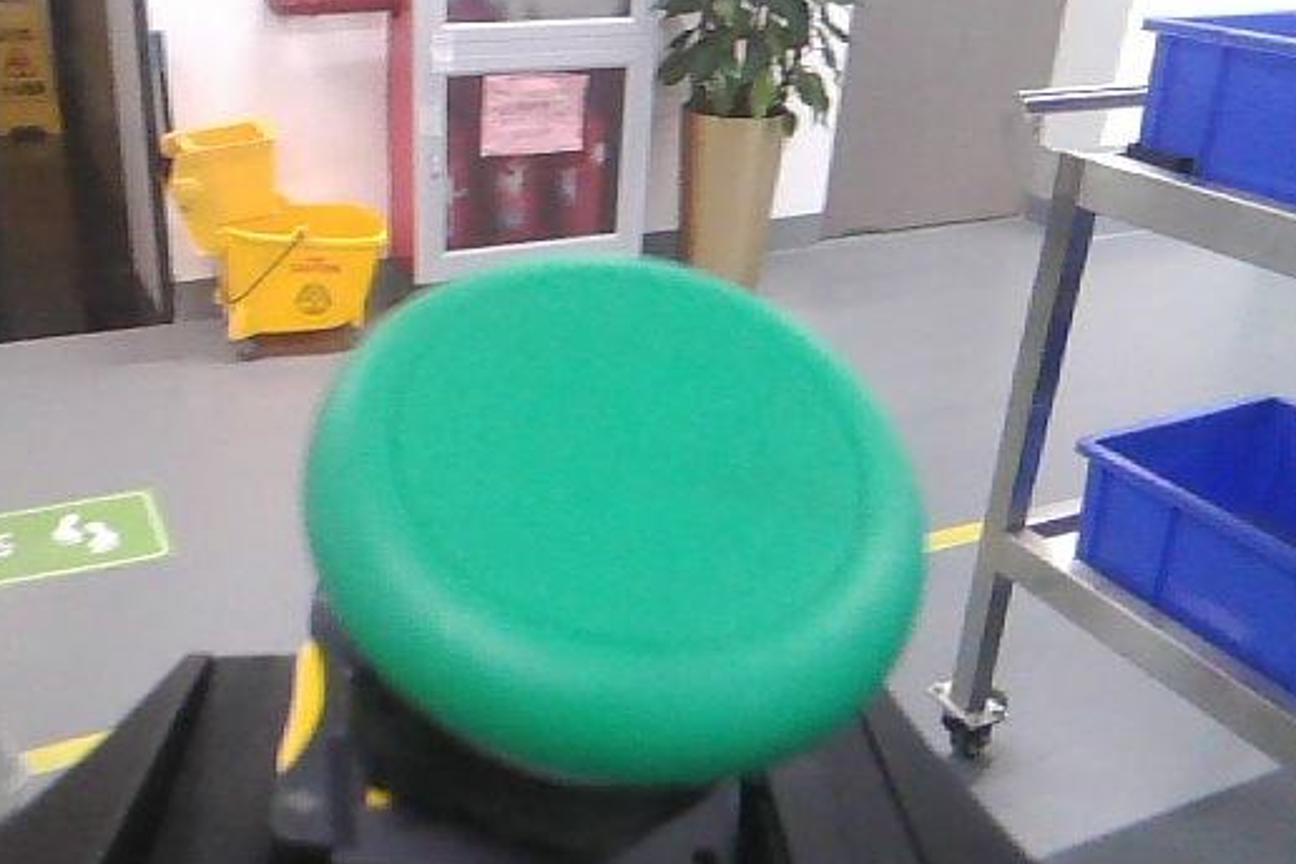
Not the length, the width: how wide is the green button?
1.6 in
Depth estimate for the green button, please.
3.3 in
